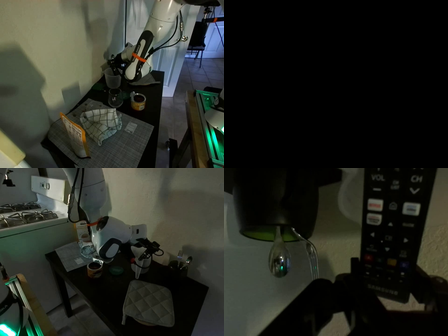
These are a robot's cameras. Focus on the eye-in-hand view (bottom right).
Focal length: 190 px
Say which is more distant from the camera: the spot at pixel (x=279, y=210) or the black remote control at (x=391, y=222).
spot at pixel (x=279, y=210)
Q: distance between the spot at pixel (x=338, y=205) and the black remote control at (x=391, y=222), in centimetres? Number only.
18.8
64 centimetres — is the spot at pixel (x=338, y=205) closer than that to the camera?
yes
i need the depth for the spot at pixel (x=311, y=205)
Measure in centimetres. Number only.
23.5
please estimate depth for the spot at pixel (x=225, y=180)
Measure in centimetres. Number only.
30.6
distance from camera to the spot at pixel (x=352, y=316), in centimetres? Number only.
11.2
